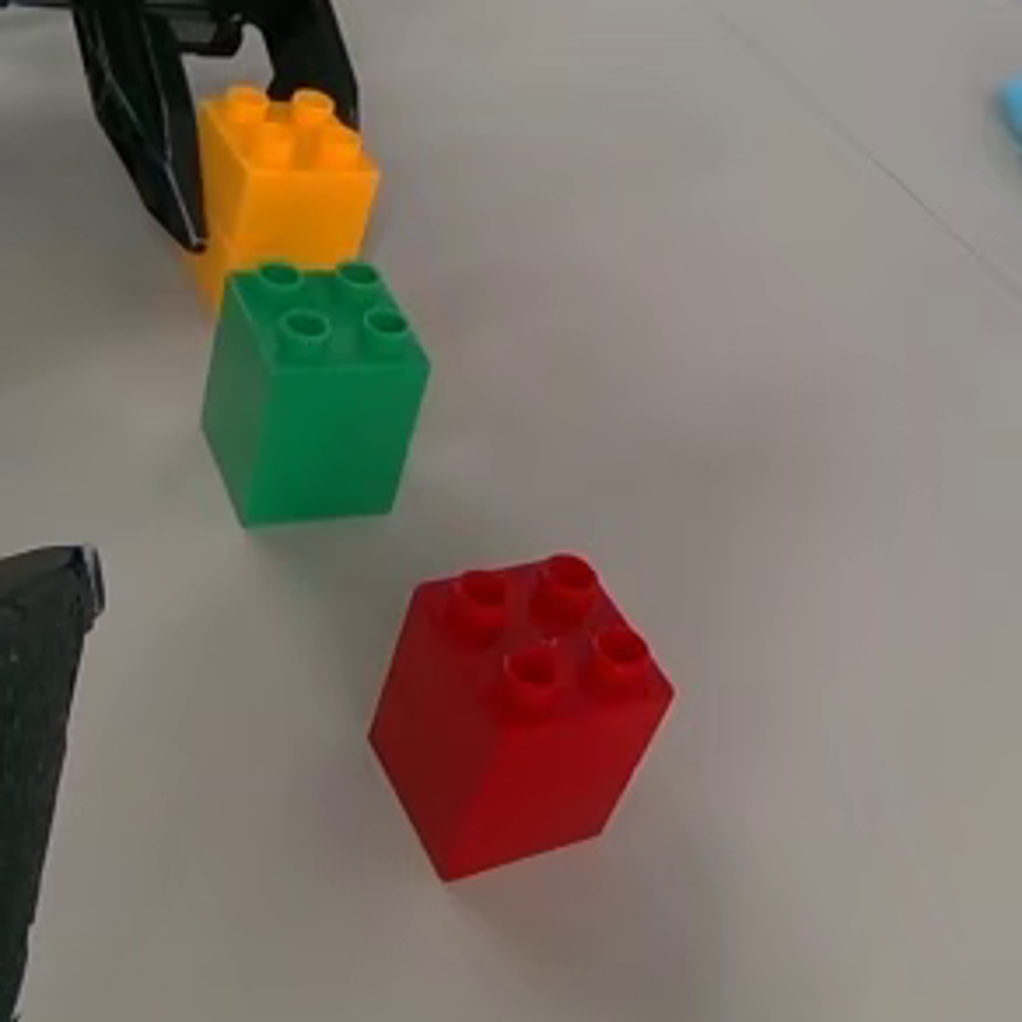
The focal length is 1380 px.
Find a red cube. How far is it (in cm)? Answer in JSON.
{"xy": [523, 705], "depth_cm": 19.9}
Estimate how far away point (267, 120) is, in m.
0.298
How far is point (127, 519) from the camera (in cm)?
25.9
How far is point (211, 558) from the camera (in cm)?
25.7
